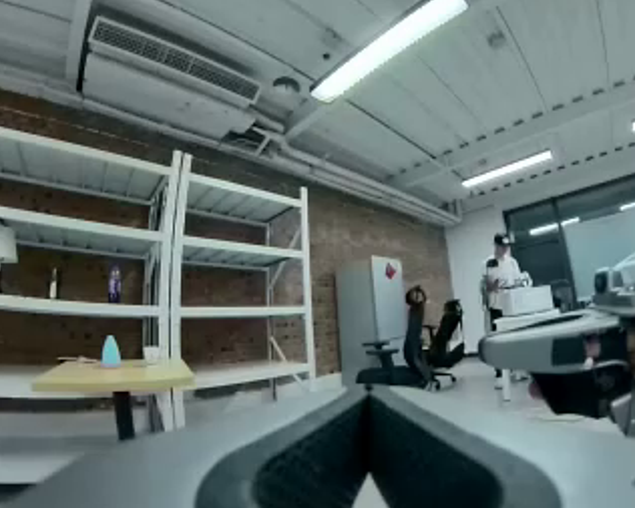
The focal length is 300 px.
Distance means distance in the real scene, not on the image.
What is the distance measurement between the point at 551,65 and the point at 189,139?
3.305 metres

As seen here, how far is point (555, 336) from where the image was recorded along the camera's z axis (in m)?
0.166

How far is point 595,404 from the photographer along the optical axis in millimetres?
167

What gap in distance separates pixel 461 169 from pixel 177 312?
12.856 feet

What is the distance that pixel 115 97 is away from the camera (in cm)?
201.9

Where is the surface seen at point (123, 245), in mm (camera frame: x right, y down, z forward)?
(-1309, -43, 1937)

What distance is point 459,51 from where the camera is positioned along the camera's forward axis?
1968 millimetres

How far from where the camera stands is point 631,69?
5.508ft

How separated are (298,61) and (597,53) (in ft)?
8.764

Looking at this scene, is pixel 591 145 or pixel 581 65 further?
pixel 591 145

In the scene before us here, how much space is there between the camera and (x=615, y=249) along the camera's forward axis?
10.684 ft

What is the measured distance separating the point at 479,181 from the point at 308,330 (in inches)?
114.36

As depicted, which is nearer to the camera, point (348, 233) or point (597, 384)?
point (597, 384)

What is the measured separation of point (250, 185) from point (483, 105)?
2517 mm

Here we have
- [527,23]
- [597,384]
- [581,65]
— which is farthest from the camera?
[581,65]

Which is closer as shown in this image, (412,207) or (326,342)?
(326,342)

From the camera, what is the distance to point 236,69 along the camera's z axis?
88.57 inches

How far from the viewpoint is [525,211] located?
4.464 meters

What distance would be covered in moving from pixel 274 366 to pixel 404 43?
2345 millimetres

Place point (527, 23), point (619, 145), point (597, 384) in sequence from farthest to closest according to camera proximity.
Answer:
point (619, 145), point (527, 23), point (597, 384)

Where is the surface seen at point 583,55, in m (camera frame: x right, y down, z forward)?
(2.275, -1.776, 1.719)

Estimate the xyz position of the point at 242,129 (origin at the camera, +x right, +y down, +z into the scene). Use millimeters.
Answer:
(-678, -1073, 2540)

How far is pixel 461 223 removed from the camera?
17.123ft
